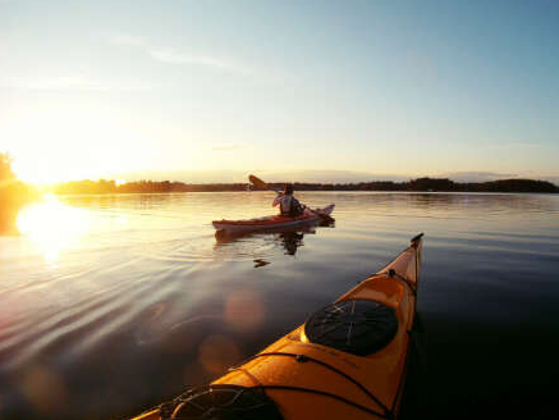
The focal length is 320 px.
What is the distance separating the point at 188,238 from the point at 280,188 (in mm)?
6757

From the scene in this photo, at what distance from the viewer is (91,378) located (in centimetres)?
413

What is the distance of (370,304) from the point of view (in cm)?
416

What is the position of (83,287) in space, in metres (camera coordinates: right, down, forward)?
(-4.35, 1.76, 7.80)

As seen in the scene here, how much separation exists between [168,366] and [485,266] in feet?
27.2

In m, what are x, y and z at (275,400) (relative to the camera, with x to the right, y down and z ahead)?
(-0.02, 1.45, 2.43)

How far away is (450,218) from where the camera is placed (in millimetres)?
20652

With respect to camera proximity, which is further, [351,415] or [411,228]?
[411,228]

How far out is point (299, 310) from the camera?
19.6 ft

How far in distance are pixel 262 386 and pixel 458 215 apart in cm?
2399

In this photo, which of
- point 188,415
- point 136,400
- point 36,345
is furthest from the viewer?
point 36,345

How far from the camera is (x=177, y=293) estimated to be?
7.23 metres

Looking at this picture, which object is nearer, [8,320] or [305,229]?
[8,320]

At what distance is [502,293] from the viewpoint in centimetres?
620

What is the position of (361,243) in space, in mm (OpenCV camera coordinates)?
(3396, 1399, 12636)

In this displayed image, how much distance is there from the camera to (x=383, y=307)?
13.1 feet

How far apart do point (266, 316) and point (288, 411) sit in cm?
346

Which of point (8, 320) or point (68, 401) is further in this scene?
point (8, 320)

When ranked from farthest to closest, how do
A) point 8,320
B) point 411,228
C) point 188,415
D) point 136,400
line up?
point 411,228 → point 8,320 → point 136,400 → point 188,415

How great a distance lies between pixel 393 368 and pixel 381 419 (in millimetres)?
655

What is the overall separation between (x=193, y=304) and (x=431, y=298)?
4.81m

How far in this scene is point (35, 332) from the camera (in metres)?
5.44

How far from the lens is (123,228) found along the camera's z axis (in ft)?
62.5
